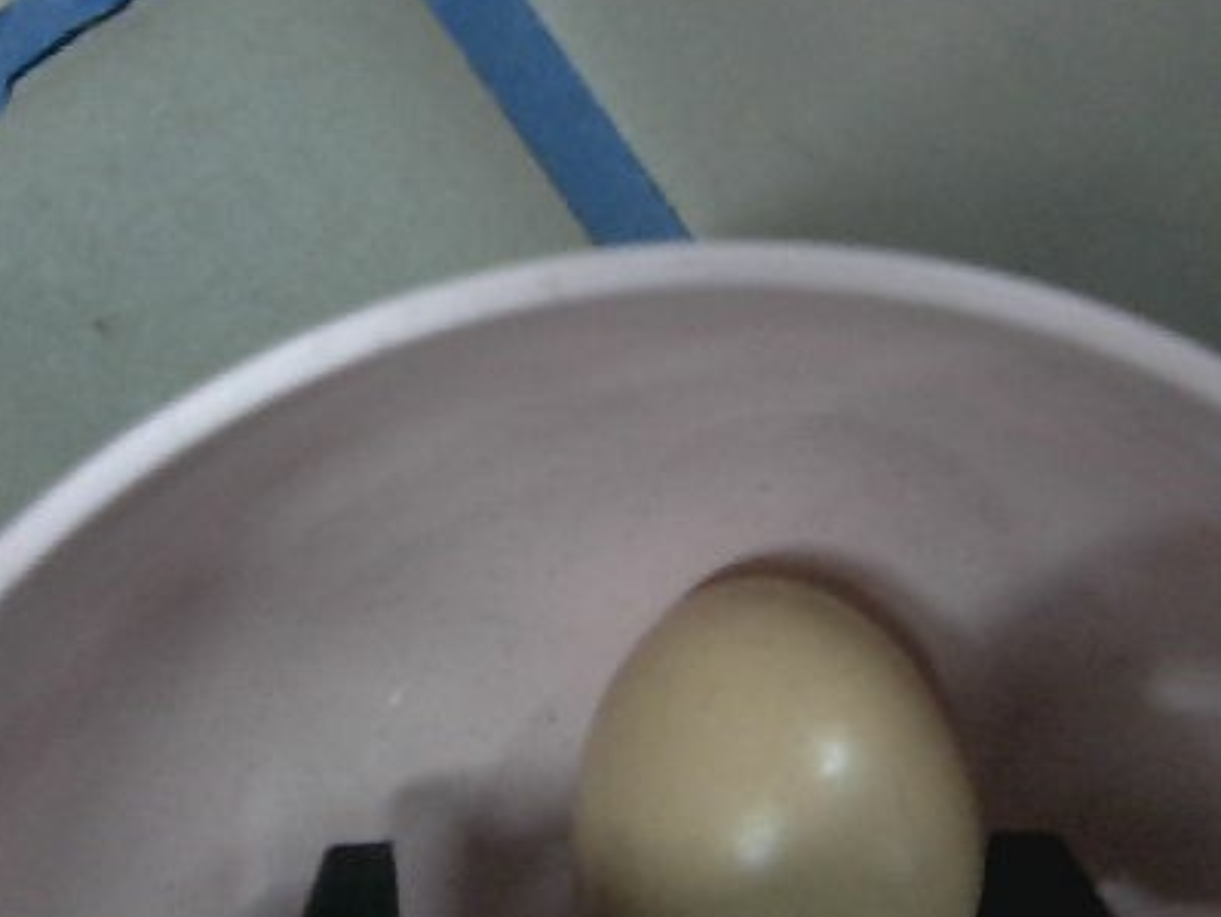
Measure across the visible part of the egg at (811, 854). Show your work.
Actual span: about 4.1 cm
Edges: (575, 854), (980, 854)
Span in pixels = 980 - 575 = 405 px
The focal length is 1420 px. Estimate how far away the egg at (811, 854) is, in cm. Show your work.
Distance from the camera = focal length * actual span / span in pixels = 1420 * 4.1 / 405 = 14.4 cm
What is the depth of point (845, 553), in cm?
15.8
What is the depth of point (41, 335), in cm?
16.3
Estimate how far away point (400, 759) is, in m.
0.16
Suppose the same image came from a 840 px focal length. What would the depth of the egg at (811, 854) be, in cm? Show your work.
Distance from the camera = focal length * actual span / span in pixels = 840 * 4.1 / 405 = 8.5 cm
